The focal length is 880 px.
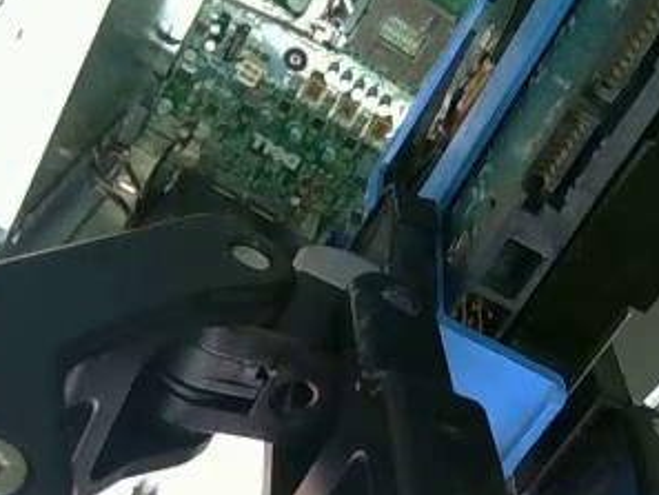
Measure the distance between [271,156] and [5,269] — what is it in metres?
0.37

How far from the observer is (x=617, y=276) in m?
0.13

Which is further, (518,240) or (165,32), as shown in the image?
(165,32)

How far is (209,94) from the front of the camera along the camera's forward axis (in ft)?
1.47

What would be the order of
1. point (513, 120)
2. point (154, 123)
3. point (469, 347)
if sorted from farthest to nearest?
point (154, 123) → point (513, 120) → point (469, 347)

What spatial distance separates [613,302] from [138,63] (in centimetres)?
32.7

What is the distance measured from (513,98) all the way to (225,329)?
0.225 ft

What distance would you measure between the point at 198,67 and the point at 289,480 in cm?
35.8

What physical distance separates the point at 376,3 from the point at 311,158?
84mm

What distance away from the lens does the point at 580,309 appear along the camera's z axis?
0.422 feet

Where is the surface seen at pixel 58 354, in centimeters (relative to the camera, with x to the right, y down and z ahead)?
(-2.5, 1.0, 8.3)

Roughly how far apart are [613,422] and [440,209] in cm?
4.9

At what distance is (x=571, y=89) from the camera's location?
12.5 cm

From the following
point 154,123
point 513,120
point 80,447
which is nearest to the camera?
point 80,447

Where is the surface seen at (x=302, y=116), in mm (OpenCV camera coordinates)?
(-12, -64, 446)

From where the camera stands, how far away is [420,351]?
0.10m

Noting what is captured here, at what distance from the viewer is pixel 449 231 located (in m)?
0.15

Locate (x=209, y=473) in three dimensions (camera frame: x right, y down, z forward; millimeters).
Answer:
(-79, 150, 583)

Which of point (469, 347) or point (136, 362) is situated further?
point (469, 347)

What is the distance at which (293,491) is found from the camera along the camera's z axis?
106 millimetres

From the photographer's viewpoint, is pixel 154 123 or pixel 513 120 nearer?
pixel 513 120

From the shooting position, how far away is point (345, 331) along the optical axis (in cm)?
11.4

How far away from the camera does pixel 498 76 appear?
0.15m
